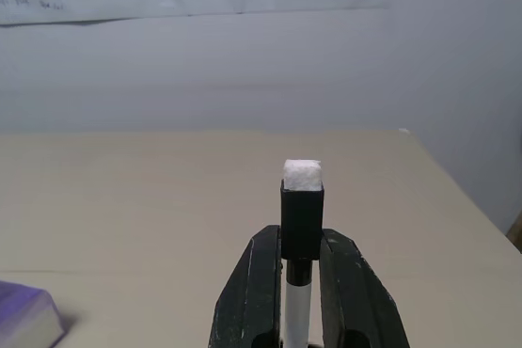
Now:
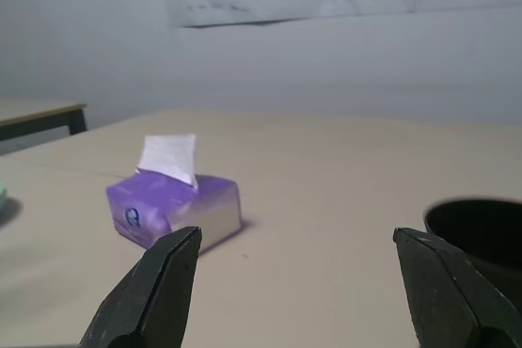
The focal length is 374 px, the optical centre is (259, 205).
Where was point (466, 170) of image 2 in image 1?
hidden
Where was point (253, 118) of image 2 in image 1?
[88, 141]
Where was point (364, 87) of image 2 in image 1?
[206, 88]
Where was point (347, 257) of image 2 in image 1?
[182, 346]
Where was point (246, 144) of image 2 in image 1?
[78, 185]
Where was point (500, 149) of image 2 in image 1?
[327, 159]
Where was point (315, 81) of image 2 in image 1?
[155, 84]
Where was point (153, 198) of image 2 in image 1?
out of view
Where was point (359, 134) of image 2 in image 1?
[201, 154]
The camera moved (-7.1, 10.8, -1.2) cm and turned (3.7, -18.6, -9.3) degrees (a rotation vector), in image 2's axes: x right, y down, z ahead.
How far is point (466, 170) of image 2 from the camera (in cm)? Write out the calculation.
In image 1: hidden, so can't triangulate
Depth by eye: about 62.2 cm
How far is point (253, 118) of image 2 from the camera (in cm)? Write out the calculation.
In image 1: (88, 141)
Lens distortion: small
Without the rotation = (88, 141) rotated by (-3.7, 18.6, 9.3) degrees = (230, 155)
Disparity in y = 155 - 118 = 37 px
Pixels from centre = 155 - 205 = -50 px
Depth = (focal length * move down - pixels from centre * move ahead) / disparity = (374 * 10.8 - (-50) * (-1.2)) / 37 = (4039.2 - 60) / 37 = 3979.2 / 37 = 107.5 cm
